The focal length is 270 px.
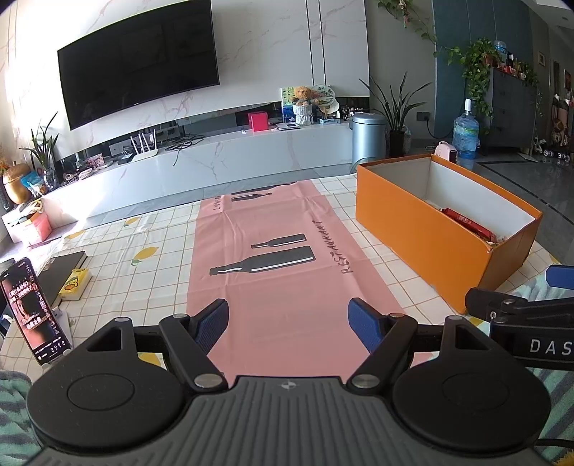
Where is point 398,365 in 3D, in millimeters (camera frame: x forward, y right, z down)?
(69, 33, 38)

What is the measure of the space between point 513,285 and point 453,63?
8.576 ft

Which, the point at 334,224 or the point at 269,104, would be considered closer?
the point at 334,224

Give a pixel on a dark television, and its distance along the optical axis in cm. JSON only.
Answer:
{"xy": [138, 66], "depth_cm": 131.9}

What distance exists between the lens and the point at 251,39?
149.4cm

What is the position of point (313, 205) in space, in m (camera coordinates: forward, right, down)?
(0.579, 0.057, -0.075)

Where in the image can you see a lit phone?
(33,312)

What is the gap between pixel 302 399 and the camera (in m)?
0.06

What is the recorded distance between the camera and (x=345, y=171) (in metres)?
1.83

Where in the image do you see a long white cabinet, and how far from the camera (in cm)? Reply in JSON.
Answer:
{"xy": [215, 161], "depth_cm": 171.2}

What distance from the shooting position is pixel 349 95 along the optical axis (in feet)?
6.18

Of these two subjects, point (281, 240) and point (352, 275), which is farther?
point (281, 240)

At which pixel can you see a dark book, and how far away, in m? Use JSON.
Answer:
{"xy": [60, 268], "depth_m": 0.442}

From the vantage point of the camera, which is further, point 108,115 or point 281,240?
point 108,115

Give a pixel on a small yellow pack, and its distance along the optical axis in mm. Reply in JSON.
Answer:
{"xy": [75, 283], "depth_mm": 388}

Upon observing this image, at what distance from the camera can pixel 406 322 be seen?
0.09 meters

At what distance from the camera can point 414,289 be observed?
0.35 m

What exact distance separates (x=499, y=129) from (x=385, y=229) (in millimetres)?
2856

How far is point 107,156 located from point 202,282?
6.438 ft

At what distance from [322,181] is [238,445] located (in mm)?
681

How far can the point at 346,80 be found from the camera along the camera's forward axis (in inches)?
71.29

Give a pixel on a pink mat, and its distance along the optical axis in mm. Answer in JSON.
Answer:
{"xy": [283, 272], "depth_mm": 413}

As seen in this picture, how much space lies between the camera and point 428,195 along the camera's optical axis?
1.843 ft
